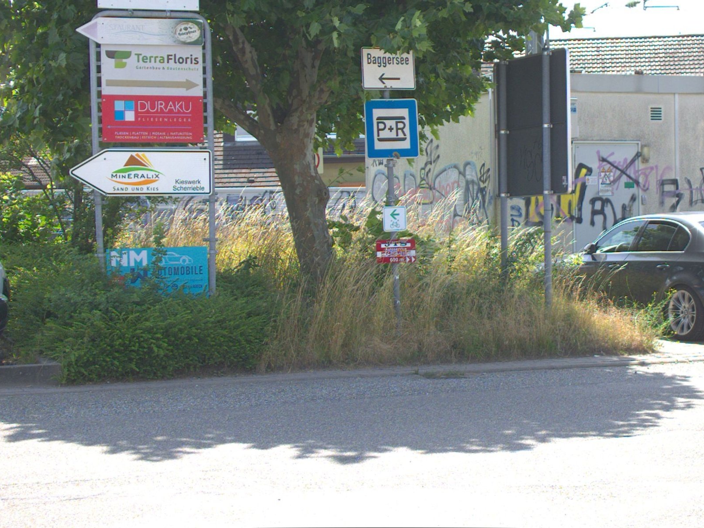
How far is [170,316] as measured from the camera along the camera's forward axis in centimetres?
1352

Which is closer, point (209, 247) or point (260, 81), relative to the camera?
point (260, 81)

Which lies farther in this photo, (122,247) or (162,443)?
(122,247)

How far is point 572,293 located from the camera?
1582 cm

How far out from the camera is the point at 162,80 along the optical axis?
1468 cm

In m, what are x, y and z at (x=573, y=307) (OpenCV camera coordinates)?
(2.26, 0.44, 15.37)

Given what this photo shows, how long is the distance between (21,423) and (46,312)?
3.86m

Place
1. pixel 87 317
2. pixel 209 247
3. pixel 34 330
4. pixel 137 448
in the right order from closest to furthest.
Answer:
pixel 137 448 < pixel 87 317 < pixel 34 330 < pixel 209 247

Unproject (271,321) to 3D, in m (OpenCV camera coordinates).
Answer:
(-0.75, 0.54, 14.10)

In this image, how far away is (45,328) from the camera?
1471 centimetres

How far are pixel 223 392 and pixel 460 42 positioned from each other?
17.0 feet

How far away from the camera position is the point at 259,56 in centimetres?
1665

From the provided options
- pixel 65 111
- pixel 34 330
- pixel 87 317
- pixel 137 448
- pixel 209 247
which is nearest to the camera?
pixel 137 448

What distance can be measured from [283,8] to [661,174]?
1040 centimetres

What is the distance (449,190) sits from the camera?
83.7 feet

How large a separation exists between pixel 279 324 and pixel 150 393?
200cm

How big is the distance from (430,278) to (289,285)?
1564 mm

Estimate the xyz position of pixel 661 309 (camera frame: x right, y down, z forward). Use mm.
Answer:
(3172, 464, 15435)

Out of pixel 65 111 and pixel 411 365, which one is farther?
pixel 65 111

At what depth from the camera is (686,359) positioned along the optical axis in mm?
14958

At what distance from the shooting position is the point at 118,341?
13.2 m

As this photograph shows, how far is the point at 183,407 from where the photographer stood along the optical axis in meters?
11.9

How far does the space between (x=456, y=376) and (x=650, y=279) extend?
14.1 feet
